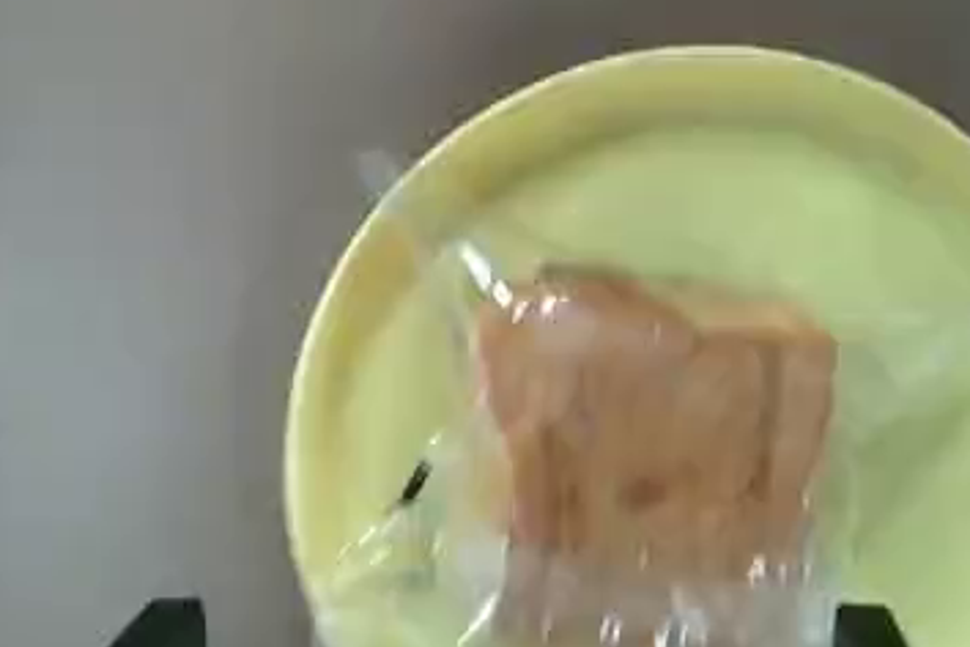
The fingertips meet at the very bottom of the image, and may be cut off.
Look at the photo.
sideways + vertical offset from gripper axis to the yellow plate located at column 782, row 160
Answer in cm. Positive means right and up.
(5.3, 6.5)
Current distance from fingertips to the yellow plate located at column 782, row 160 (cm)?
13.2
